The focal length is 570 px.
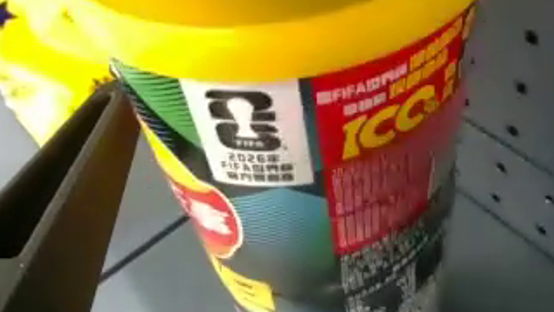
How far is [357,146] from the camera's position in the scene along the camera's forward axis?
0.076 metres

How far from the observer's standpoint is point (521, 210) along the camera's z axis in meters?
0.239

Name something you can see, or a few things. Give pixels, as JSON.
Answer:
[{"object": "can", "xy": [317, 148]}]

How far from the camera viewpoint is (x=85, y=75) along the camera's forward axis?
330 millimetres

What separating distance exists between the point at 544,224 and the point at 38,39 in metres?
0.273

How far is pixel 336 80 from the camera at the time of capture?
0.219 feet

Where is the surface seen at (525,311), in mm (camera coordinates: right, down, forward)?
(102, 63, 230)

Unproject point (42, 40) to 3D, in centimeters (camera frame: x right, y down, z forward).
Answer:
(-12.9, -6.4, 31.9)

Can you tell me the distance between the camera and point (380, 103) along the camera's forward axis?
0.070 metres

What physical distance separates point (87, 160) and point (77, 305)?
0.023 meters

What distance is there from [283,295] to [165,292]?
0.166 metres

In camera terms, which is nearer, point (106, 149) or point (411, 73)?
point (411, 73)

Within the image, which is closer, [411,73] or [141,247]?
[411,73]

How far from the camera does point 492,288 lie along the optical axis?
0.785 feet

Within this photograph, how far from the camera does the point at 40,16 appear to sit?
1.030 ft

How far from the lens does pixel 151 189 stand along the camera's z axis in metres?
0.306

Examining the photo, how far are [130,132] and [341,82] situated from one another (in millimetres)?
61
